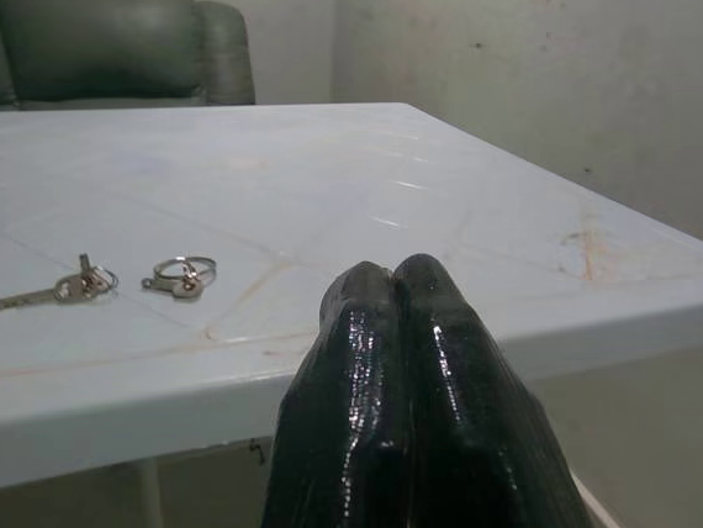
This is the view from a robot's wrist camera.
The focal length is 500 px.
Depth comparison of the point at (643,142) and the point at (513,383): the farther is the point at (643,142).
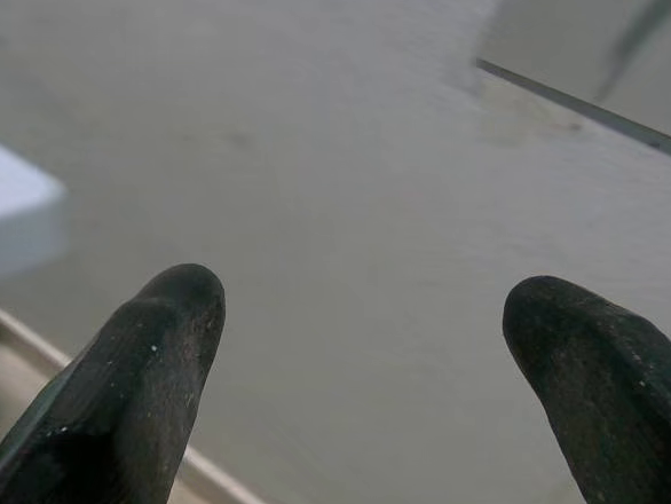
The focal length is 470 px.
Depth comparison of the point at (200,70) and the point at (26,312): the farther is the point at (26,312).
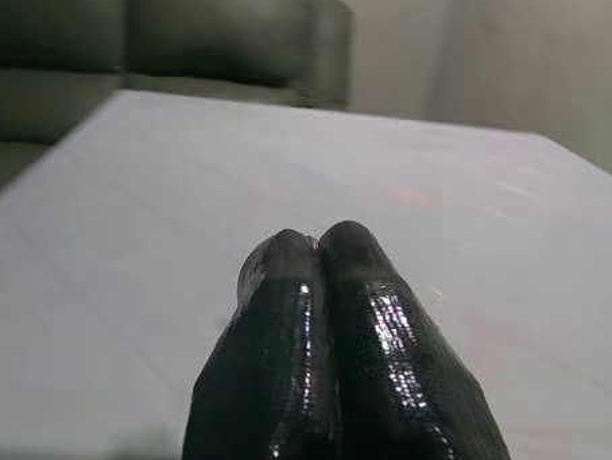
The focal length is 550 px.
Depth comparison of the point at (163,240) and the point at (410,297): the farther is the point at (163,240).
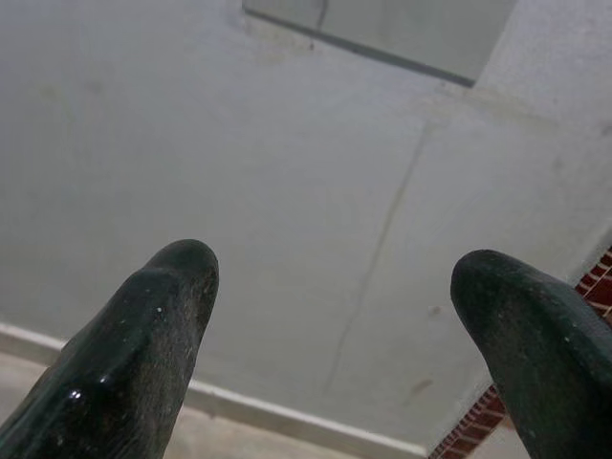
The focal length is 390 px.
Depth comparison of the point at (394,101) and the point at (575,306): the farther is the point at (394,101).
